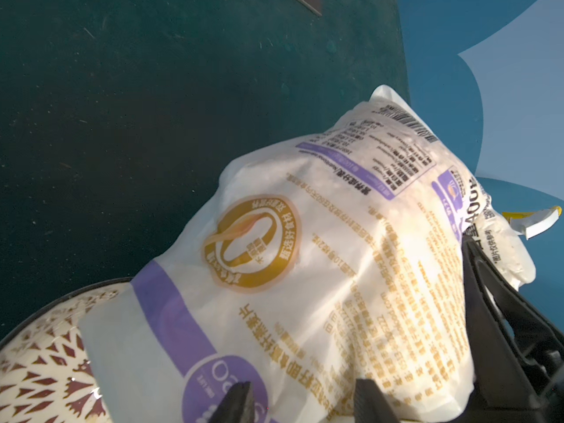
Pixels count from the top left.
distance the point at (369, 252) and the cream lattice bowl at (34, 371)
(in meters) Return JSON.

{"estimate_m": 0.163}

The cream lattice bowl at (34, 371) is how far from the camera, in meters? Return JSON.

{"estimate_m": 0.146}

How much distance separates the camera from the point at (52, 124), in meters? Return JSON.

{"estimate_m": 0.178}

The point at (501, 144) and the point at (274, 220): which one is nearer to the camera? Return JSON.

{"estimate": "point at (274, 220)"}

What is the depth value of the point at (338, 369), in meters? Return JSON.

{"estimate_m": 0.102}

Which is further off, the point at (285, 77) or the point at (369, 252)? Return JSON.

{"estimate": "point at (285, 77)"}

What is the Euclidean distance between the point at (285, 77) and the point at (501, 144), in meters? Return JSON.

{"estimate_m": 0.413}

